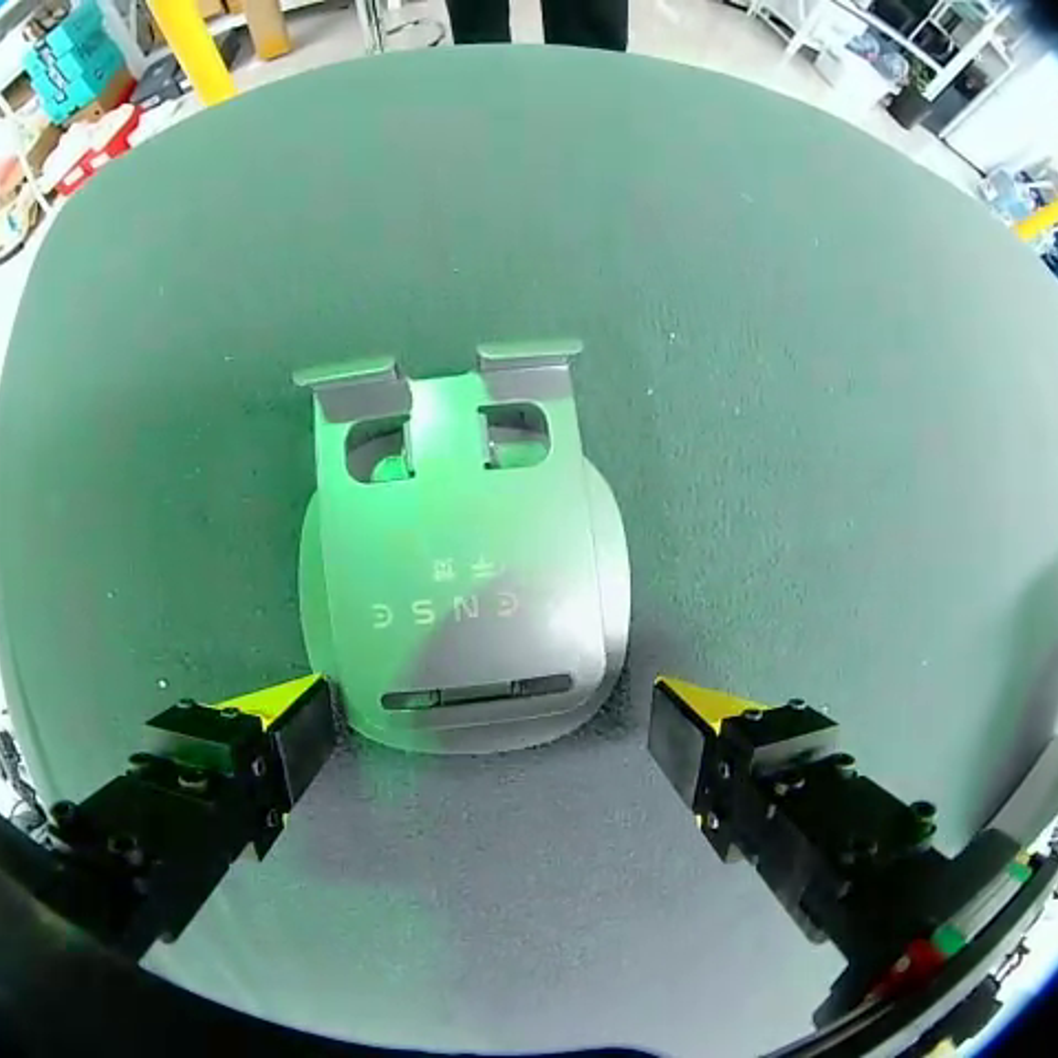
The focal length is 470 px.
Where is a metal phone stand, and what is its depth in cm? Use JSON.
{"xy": [461, 585], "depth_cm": 9.5}
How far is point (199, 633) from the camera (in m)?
0.11
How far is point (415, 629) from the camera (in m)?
0.09
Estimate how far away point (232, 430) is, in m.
0.11
